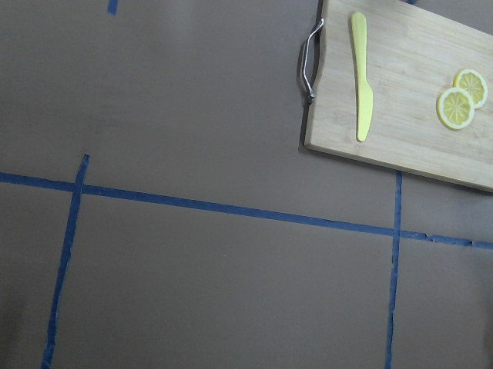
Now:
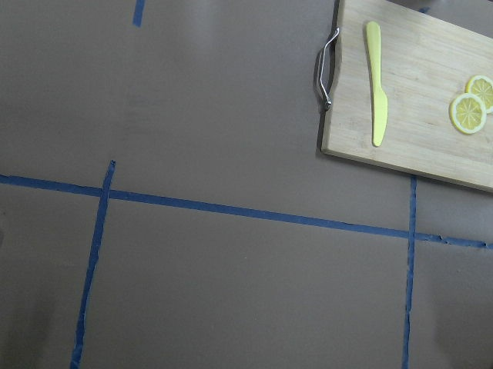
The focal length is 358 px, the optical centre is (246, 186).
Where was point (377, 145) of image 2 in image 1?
[361, 140]
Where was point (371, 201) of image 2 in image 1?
[355, 198]
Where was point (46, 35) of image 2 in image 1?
[16, 24]
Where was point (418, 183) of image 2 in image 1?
[404, 179]
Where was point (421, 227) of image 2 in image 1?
[406, 225]
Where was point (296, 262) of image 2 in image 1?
[277, 260]
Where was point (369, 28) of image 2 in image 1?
[354, 19]
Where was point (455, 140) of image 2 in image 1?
[442, 135]
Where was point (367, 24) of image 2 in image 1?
[352, 15]
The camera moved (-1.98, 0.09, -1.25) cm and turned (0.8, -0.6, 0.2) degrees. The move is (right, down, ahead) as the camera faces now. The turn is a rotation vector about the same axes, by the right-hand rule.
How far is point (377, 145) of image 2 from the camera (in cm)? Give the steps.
Match in image 1: (361, 140)
Lens distortion: small
Without the rotation = (361, 140) rotated by (-0.8, 0.6, -0.2) degrees = (365, 145)
Shift in x = 365 − 377 = -12 px
Pixels from centre = 365 − 246 = 119 px
Depth = (focal length × move right − pixels from centre × move ahead) ÷ shift = (358 × (-1.98) − 119 × (-1.25)) ÷ (-12) = (-708.84 − (-148.75)) ÷ (-12) = -560.09 ÷ (-12) = 46.7 cm
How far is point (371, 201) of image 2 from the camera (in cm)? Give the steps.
Match in image 1: (355, 198)
Lens distortion: small
Without the rotation = (355, 198) rotated by (-0.8, 0.6, -0.2) degrees = (359, 203)
Shift in x = 359 − 371 = -12 px
Pixels from centre = 359 − 246 = 113 px
Depth = (focal length × move right − pixels from centre × move ahead) ÷ shift = (358 × (-1.98) − 113 × (-1.25)) ÷ (-12) = (-708.84 − (-141.25)) ÷ (-12) = -567.59 ÷ (-12) = 47.3 cm
